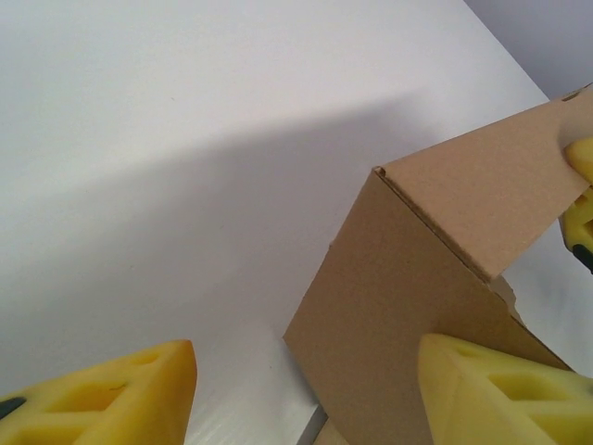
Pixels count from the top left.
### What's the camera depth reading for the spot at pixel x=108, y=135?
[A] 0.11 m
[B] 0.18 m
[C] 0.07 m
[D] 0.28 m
[B]

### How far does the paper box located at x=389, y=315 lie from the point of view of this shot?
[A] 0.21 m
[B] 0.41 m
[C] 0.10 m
[C]

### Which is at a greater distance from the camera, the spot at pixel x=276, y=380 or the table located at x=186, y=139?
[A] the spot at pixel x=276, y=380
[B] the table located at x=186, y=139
[B]

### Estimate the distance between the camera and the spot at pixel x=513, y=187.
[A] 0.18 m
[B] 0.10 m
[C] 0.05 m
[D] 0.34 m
[B]

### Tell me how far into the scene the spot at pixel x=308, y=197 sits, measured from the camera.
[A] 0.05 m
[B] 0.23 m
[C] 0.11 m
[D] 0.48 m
[B]

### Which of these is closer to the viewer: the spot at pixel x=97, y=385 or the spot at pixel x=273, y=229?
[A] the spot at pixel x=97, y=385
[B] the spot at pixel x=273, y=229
[A]

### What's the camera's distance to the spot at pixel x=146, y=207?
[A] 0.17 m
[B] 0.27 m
[A]

